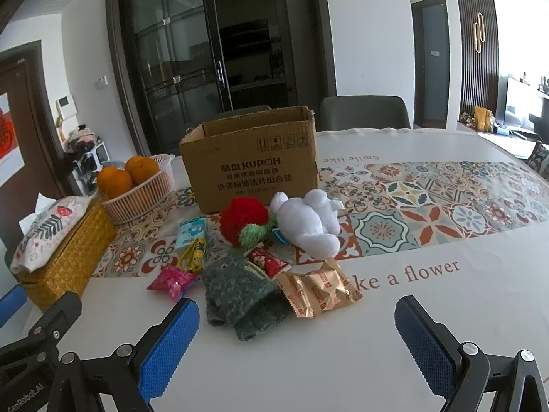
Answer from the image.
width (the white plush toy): 9.1 cm.
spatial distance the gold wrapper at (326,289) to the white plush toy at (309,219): 10.1 cm.
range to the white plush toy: 31.5 cm.
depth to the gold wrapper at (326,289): 25.2 cm.
